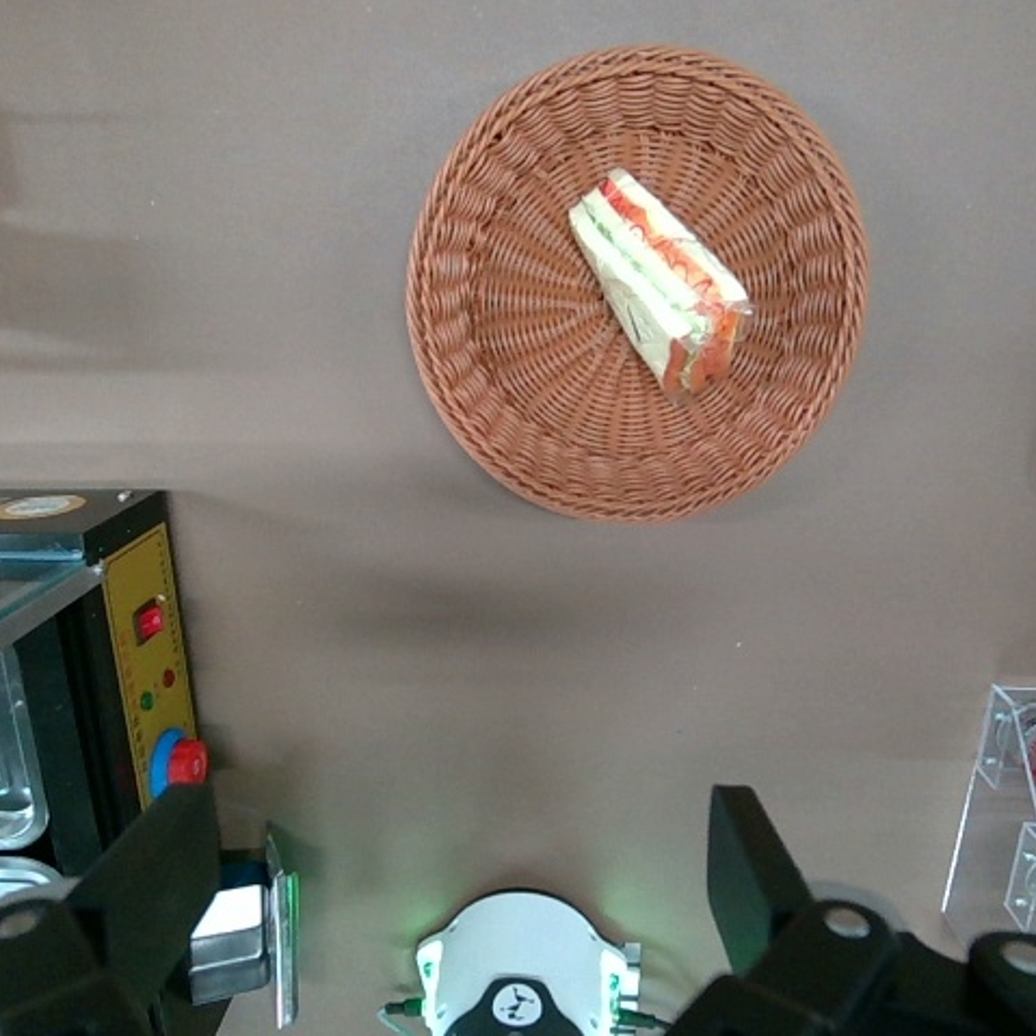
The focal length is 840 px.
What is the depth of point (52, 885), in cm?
59.9
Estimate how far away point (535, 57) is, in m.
0.55
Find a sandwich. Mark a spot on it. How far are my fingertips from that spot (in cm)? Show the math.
Where the fingertips would meet: at (469, 797), depth ≈ 16.3 cm
Sandwich: at (658, 284), depth ≈ 48.4 cm
Forward = object depth − fingertip depth = 48.4 − 16.3 = 32.1 cm
Right of the fingertips ≈ 8.5 cm
Down from the fingertips ≈ -19.3 cm
Distance = √(forward² + right² + down²) = √(32.1² + 8.5² + (-19.3)²) = 38.4 cm
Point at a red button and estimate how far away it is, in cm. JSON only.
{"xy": [150, 619], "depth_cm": 61.4}
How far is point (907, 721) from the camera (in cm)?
67.6
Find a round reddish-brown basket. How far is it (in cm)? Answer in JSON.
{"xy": [507, 357], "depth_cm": 59.3}
